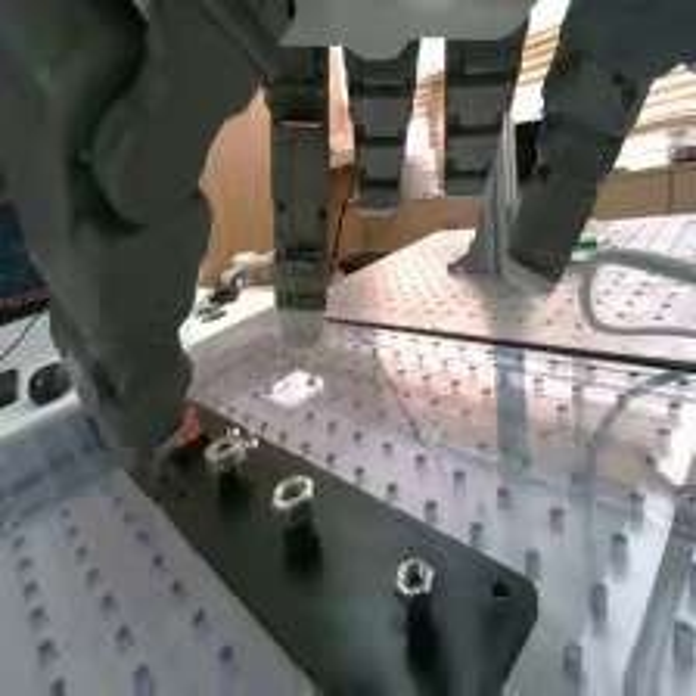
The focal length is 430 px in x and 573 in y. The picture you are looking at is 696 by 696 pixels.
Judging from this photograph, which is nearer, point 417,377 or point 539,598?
point 539,598

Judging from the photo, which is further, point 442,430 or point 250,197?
point 250,197

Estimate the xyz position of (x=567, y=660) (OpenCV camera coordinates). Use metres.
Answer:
(0.069, 0.076, 0.135)

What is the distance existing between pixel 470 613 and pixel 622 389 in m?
0.17

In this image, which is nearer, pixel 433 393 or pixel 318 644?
pixel 318 644

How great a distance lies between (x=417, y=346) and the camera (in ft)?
1.23

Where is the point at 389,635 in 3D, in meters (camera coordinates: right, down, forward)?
(0.013, 0.076, 0.147)

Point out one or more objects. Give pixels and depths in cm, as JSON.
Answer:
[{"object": "larger nut", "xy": [231, 452], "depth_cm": 24.5}, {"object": "black plate", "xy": [368, 539], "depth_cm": 18.7}, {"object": "hex nuts", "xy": [296, 495], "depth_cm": 19.7}]

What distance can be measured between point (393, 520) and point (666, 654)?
0.331ft

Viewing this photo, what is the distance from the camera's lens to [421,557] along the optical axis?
0.17 meters

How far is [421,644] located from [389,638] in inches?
0.42

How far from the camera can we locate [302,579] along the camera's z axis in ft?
0.57

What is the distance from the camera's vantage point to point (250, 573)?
18.4 cm

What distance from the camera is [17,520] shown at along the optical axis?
0.28 m

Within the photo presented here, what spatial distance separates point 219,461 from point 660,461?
223 mm

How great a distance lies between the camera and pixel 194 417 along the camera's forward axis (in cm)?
28.6

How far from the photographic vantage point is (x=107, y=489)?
284mm

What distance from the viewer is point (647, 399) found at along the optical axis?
0.24m
